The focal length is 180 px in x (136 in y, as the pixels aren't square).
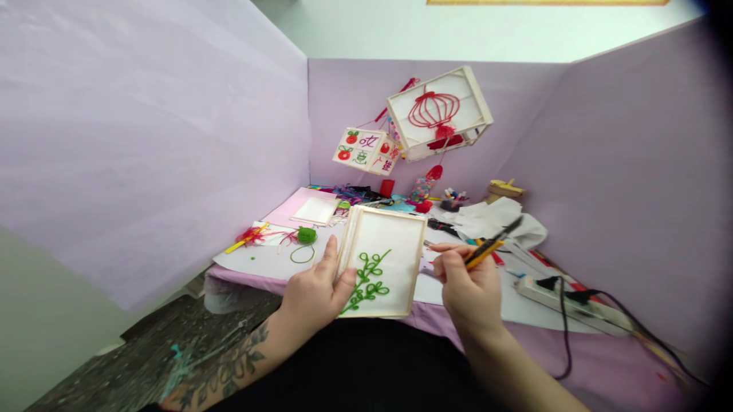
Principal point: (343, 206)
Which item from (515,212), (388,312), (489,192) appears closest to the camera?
(388,312)

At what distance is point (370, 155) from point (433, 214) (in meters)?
0.382

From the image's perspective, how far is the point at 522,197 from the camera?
1.831 feet

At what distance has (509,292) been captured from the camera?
368 mm

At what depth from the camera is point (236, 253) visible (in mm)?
425

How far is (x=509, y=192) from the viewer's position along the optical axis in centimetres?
55.2

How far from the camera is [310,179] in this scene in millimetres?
891

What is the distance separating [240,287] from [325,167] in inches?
26.96

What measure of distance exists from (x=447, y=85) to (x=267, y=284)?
736mm

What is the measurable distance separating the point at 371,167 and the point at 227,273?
0.517m

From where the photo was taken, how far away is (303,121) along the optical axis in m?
0.684

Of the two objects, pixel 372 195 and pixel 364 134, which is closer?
pixel 364 134

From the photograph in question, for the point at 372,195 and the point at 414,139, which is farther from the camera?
the point at 372,195

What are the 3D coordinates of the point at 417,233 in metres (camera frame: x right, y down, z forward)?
(0.119, 0.058, 0.288)

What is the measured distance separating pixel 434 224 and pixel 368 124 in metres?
0.524

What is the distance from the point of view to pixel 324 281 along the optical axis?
212mm

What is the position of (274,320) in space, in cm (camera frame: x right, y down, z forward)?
(-8.0, 17.9, 21.2)

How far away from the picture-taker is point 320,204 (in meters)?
0.662

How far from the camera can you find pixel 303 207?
0.633 meters

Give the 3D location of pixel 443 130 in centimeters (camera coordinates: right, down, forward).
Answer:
(24.5, -24.5, 44.1)

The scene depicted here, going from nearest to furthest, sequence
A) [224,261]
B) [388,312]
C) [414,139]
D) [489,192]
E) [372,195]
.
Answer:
1. [388,312]
2. [224,261]
3. [414,139]
4. [489,192]
5. [372,195]

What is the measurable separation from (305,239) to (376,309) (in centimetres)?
26.3

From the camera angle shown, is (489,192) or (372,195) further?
(372,195)
